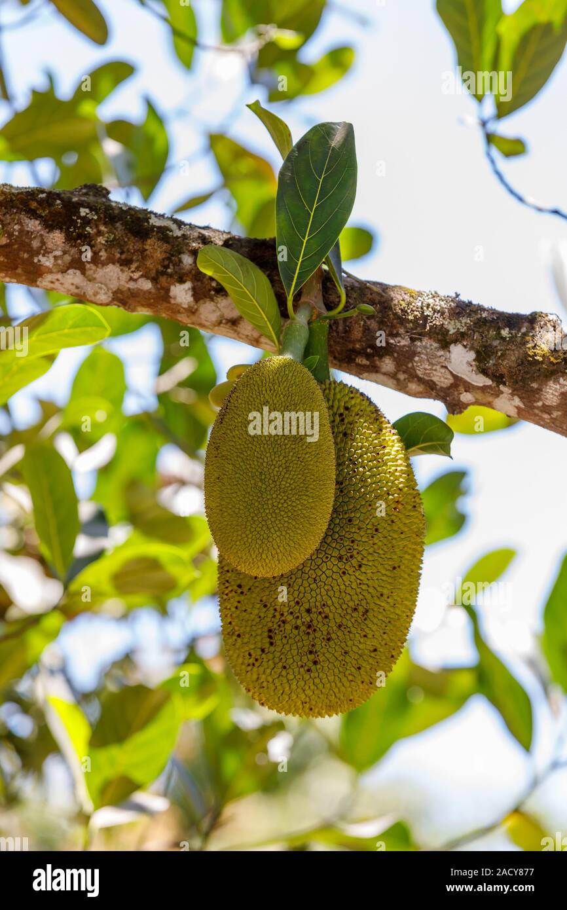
From the green stem at pixel (319, 349), how far is the larger jackfruit at pixel (338, 583)? Give it in centimetres. Tell me briefly.
Estimated: 22 cm.

Width of the larger jackfruit at pixel (338, 583) please. Give it in centimetres. Tell me briefly.
I'd estimate 18 cm.

What's the span of the green leaf at pixel (314, 200) along its longest direction? Give it in centimetres. Tell me briefly.
It comes to about 16 cm.

How wide is the green leaf at pixel (314, 200), for grasping purposes? Give it in centimetres. Tell me briefly.
The green leaf at pixel (314, 200): about 7 cm.

How much jaw opening does the green stem at pixel (319, 349) require? Give it in centimetres. Tell me briefly.
My estimate is 2 cm.

